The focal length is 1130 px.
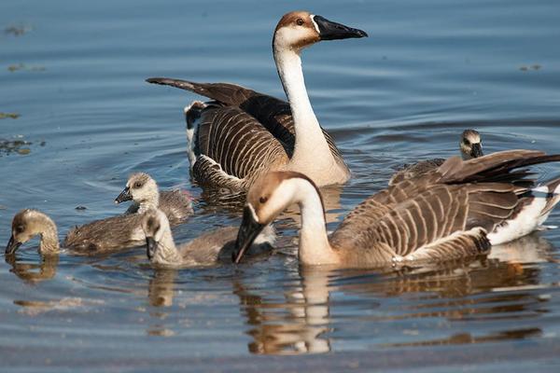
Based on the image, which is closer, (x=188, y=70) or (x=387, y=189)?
(x=387, y=189)

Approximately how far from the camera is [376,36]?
1814cm

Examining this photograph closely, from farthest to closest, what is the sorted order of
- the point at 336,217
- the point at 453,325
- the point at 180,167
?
the point at 180,167 → the point at 336,217 → the point at 453,325

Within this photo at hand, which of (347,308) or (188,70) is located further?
(188,70)

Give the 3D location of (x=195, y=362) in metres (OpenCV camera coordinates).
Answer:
(-0.60, 1.24, 8.01)

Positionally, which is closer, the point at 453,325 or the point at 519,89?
the point at 453,325

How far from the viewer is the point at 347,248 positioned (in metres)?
10.2

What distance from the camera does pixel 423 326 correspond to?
8.48 m

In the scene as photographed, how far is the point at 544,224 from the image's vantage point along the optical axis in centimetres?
1145

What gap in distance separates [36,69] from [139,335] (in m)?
9.92

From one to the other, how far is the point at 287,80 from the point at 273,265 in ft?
11.5

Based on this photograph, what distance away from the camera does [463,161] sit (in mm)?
10664

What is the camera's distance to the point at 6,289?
1004 centimetres

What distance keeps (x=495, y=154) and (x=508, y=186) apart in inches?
16.5

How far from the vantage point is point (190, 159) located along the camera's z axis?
14.7m

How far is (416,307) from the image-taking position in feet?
29.6

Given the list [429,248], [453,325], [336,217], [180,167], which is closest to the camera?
[453,325]

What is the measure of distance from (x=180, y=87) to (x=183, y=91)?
307 centimetres

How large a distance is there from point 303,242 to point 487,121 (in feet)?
20.0

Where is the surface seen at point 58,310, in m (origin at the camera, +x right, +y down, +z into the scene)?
(-1.82, 1.03, 9.31)

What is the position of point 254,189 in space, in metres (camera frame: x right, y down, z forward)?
(-0.22, 0.03, 9.65)

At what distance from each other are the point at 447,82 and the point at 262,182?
7.57m

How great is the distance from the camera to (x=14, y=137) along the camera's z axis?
605 inches
